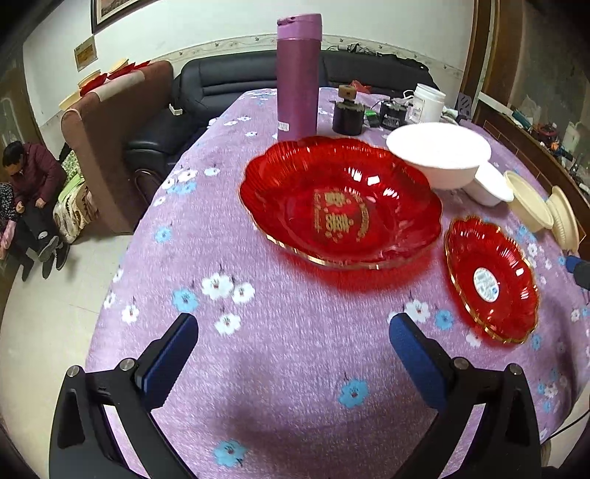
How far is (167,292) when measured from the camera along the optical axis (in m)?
0.173

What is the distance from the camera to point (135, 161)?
0.967 meters

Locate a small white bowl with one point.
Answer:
(490, 184)

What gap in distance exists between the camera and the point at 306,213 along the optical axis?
9.47 inches

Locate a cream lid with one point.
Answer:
[564, 220]

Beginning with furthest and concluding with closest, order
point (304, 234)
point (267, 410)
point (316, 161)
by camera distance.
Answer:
point (316, 161), point (304, 234), point (267, 410)

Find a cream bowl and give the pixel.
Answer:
(529, 200)

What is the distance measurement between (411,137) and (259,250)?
28.8cm

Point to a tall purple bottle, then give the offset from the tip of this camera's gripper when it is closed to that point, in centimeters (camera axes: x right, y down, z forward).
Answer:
(298, 73), offset (0.5, -27.7, 11.5)

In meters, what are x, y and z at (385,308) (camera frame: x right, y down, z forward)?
(0.078, 0.052, 0.178)

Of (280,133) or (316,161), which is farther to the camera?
(280,133)

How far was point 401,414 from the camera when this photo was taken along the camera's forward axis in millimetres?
121

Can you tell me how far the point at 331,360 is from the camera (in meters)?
0.151

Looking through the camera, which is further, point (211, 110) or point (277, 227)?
point (211, 110)

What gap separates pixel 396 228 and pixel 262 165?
158mm

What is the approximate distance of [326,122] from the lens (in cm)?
40.8

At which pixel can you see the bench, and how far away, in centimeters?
(295, 387), 13.9 centimeters

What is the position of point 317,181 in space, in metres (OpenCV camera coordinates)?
(0.028, -0.081, 0.265)

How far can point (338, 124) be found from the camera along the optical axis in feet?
1.207

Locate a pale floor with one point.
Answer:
(63, 280)

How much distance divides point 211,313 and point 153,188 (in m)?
1.285

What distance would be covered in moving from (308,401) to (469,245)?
24.2cm

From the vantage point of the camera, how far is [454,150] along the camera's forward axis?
0.262 m
